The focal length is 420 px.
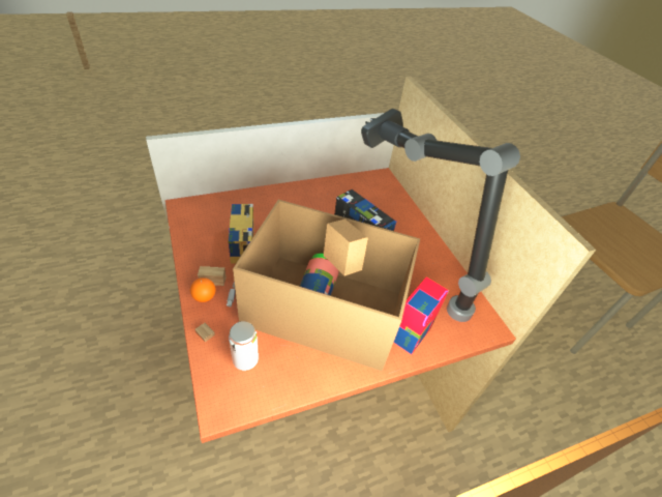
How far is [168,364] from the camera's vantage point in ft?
5.45

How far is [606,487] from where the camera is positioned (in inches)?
58.86

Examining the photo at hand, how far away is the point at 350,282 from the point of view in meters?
1.21

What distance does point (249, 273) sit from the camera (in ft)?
2.99

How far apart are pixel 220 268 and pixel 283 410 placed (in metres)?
0.42

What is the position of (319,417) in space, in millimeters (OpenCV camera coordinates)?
(-45, 637, 1572)

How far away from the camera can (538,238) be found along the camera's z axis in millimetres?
989

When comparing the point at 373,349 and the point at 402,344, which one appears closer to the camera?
the point at 373,349

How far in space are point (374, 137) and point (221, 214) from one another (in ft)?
1.84

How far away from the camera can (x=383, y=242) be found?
108.0 centimetres

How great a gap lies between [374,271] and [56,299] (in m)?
1.49

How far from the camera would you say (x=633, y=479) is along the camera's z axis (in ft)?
4.99

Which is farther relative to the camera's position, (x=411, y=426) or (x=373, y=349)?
(x=411, y=426)

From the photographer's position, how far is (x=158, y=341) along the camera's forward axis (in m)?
1.73

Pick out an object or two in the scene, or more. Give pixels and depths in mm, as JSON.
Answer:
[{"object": "box", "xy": [344, 246], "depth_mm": 984}, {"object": "block", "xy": [213, 274], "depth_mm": 1129}]

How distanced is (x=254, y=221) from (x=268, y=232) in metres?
0.29

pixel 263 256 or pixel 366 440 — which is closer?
pixel 263 256

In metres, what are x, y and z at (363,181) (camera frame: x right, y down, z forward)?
(0.121, -0.248, 1.553)
